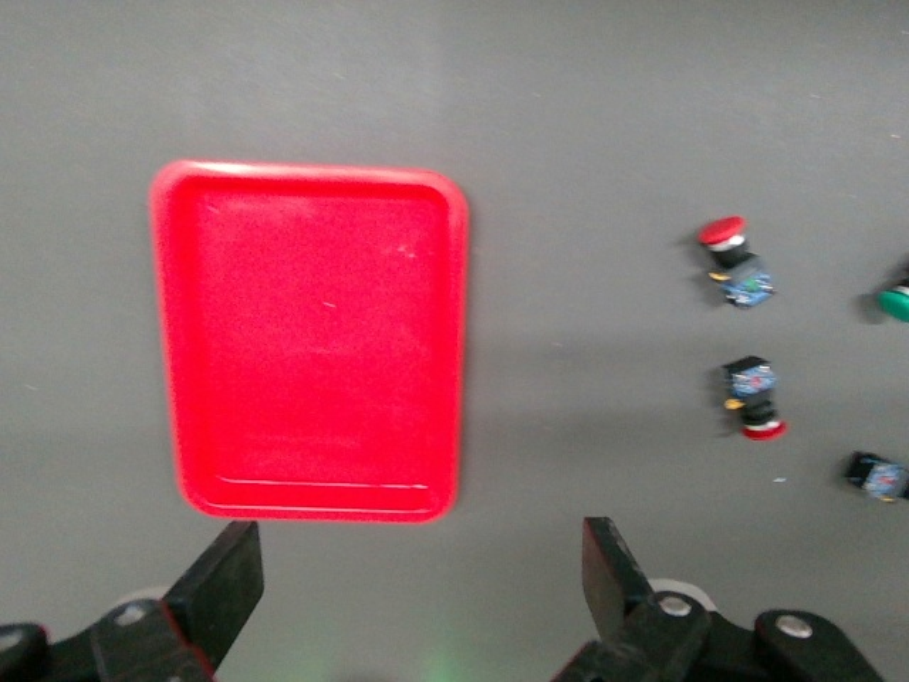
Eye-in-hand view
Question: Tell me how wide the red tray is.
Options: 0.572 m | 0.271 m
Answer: 0.271 m

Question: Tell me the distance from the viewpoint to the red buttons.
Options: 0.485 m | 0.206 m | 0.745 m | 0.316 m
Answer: 0.485 m

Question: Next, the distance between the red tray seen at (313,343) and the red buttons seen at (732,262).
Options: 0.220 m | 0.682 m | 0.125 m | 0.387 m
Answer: 0.387 m

